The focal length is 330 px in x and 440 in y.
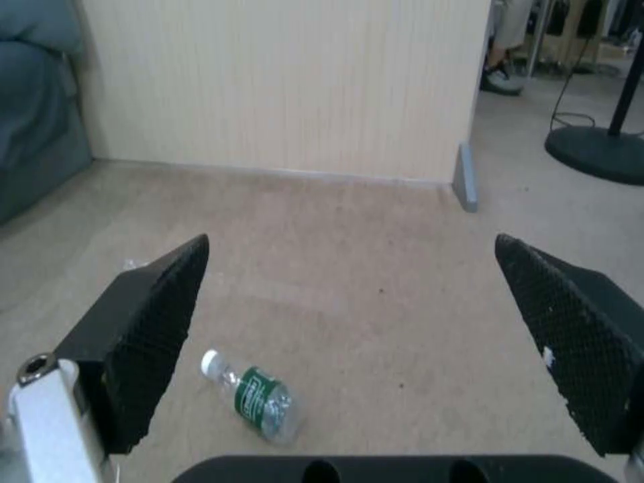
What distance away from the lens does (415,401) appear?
49.6cm

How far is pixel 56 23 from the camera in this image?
87.8cm

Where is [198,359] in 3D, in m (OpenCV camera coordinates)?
(-0.205, 0.148, 0.544)

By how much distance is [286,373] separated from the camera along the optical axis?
1.738 feet

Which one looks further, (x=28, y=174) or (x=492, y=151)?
(x=492, y=151)

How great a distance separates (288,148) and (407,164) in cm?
37.6

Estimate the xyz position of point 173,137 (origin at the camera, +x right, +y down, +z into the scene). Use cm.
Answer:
(-48.8, -25.7, 107.1)

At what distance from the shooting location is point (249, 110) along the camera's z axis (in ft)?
3.29

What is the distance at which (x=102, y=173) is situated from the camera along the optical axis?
105.7 centimetres

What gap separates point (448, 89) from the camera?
2.978 feet

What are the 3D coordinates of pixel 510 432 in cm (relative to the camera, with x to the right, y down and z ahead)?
(27.1, 20.5, 46.4)

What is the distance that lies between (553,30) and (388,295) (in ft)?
10.55

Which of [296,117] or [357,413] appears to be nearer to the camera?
[357,413]

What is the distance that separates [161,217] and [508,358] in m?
0.84

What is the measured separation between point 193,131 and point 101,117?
315 millimetres

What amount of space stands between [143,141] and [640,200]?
1.60 metres

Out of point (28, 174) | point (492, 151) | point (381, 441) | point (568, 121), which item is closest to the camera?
point (381, 441)

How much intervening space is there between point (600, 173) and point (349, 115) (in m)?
0.90

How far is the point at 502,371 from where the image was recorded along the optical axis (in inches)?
21.25

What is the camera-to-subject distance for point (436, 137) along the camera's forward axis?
0.97 meters

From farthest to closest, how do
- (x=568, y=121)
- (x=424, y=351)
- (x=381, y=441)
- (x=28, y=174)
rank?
1. (x=568, y=121)
2. (x=28, y=174)
3. (x=424, y=351)
4. (x=381, y=441)

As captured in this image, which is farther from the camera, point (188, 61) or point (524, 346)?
point (188, 61)

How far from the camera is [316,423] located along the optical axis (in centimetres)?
46.8
